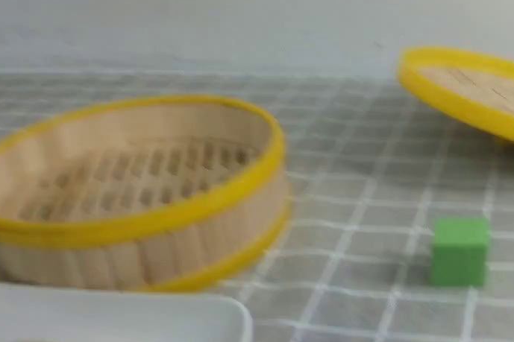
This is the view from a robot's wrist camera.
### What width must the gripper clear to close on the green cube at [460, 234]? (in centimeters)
3.4 cm

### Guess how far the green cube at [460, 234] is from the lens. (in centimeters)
42.7 cm

